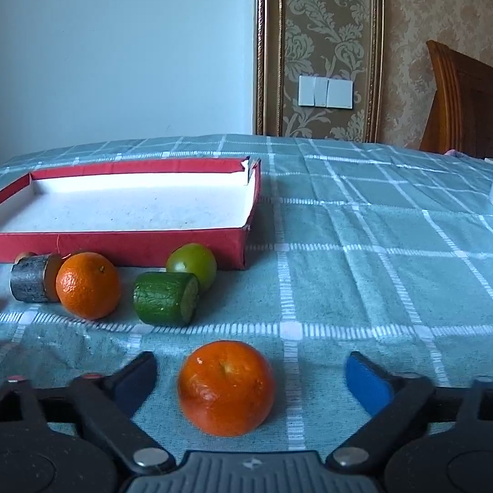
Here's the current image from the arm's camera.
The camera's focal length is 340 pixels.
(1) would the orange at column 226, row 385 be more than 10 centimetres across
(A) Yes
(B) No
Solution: (B) No
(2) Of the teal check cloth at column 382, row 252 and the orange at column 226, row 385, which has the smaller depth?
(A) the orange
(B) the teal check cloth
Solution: (A) the orange
